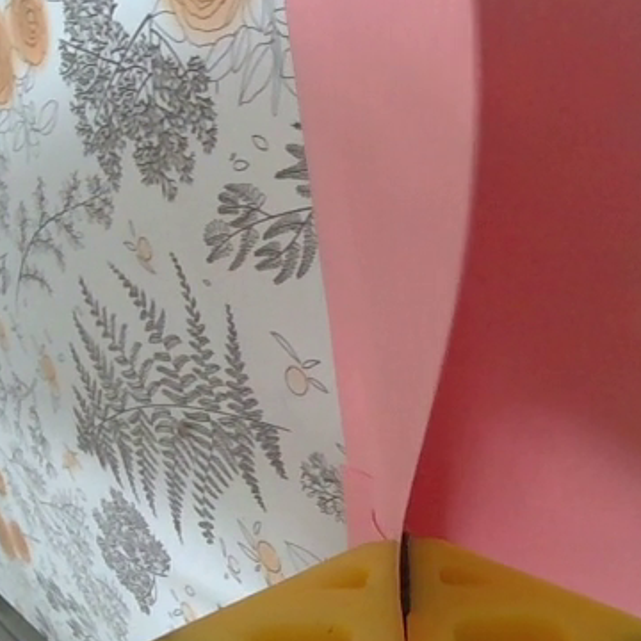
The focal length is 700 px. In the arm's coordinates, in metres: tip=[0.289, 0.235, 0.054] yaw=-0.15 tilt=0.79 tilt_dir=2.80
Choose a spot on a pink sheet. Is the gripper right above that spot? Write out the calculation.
Pink sheet: at (636, 440)
Going straight down, the gripper lands at: (561, 464)
Error right in the picture ≈ 0.013 m
Error up in the picture ≈ 0.009 m
Picture right, in the arm's axes = (cos(yaw), sin(yaw)) = (cos(-0.15), sin(-0.15)) = (0.989, -0.149)
Picture up, in the arm's axes = (-sin(yaw), cos(yaw)) = (0.149, 0.989)
Move = error right * picture right + error up * picture up = 0.013 * (0.989, -0.149) + 0.009 * (0.149, 0.989) = (0.014, 0.007) m
Target = tip + move = (0.289, 0.235) + (0.014, 0.007) = (0.303, 0.242) m
Distance to move = sqrt(0.014^2 + 0.007^2) = 0.016 m
Lined up (within 0.02 m)? 0.016 < 0.02, so yes
